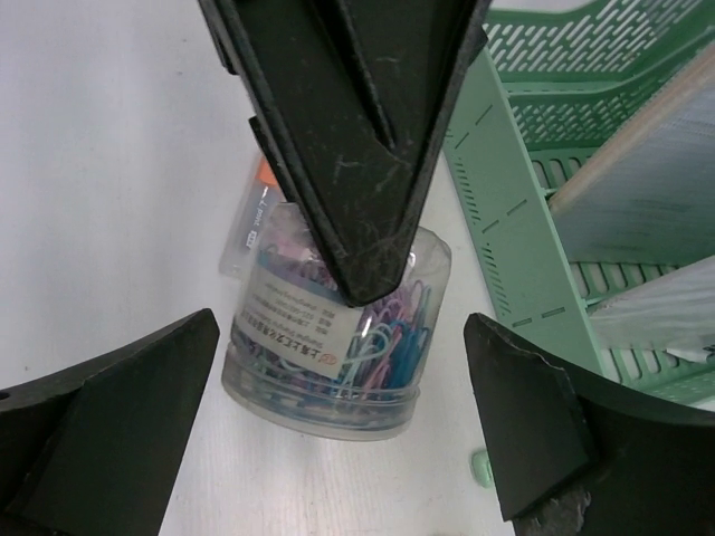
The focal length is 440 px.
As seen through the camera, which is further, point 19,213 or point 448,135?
point 448,135

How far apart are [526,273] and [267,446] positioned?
0.22 meters

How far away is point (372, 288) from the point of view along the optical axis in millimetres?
105

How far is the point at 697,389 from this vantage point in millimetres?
335

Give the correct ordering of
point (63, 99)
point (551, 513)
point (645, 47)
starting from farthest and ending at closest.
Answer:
point (645, 47)
point (63, 99)
point (551, 513)

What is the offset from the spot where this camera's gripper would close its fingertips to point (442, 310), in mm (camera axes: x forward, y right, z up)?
(201, 74, -13)

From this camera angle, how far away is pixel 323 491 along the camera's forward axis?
0.29 metres

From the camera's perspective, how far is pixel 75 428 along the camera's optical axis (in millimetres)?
78

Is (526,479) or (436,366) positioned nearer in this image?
(526,479)

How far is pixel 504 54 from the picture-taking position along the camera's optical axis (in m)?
0.40

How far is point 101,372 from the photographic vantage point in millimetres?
91

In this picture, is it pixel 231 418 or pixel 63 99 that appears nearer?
pixel 231 418

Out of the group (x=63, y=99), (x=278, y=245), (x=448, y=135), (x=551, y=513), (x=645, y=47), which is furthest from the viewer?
(x=645, y=47)

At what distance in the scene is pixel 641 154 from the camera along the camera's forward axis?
0.26 meters

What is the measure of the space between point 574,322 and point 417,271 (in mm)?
216

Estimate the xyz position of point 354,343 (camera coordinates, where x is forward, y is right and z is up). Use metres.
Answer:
(0.108, -0.001, -0.017)

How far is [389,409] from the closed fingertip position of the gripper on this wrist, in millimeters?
42

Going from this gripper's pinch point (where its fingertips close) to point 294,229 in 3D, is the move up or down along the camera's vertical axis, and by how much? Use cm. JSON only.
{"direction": "up", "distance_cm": 2.8}

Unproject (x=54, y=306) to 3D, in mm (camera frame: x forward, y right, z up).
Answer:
(276, -193, -20)

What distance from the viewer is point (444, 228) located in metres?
0.37

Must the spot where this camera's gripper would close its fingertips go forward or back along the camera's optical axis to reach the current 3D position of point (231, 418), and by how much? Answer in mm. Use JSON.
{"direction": "forward", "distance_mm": 135}

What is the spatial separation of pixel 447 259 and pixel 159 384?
0.272 ft

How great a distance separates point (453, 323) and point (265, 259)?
0.26 m

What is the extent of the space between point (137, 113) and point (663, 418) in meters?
0.37

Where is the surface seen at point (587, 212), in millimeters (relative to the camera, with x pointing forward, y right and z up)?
(311, 164, 44)

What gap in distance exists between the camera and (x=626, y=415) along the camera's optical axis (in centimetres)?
6.6

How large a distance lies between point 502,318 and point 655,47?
0.33 m
